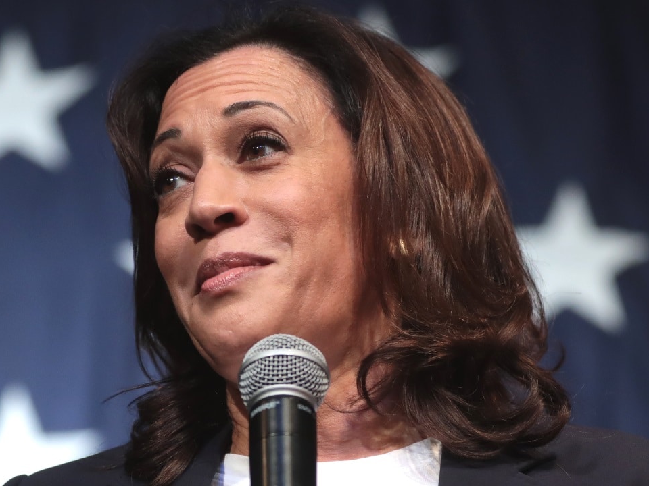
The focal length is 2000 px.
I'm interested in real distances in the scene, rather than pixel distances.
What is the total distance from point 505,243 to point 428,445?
1.74ft

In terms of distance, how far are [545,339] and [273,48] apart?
2.55 ft

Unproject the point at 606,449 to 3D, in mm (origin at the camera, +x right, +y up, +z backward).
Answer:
(487, -357, -3475)

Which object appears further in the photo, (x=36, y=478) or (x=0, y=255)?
(x=0, y=255)

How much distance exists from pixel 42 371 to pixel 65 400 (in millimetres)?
91

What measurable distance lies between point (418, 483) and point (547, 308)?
4.42ft

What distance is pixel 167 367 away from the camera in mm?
4149

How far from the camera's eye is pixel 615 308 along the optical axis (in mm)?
4520

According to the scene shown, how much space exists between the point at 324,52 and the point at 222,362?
2.67ft

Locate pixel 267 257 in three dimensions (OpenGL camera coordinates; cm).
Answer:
(-9, -2, -322)

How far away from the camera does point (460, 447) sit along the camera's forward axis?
3292mm

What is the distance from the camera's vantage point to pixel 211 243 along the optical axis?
3268 mm

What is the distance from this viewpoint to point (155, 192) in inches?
153

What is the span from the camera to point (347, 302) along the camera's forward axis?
11.2 feet

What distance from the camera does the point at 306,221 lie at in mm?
3301

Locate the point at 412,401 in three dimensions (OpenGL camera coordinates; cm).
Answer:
(15, -27, -341)

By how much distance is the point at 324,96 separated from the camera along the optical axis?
12.2 ft

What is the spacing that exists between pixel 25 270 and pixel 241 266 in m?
1.66

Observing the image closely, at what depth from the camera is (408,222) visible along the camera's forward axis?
355cm

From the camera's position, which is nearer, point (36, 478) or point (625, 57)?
point (36, 478)

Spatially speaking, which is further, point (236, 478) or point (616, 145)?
point (616, 145)
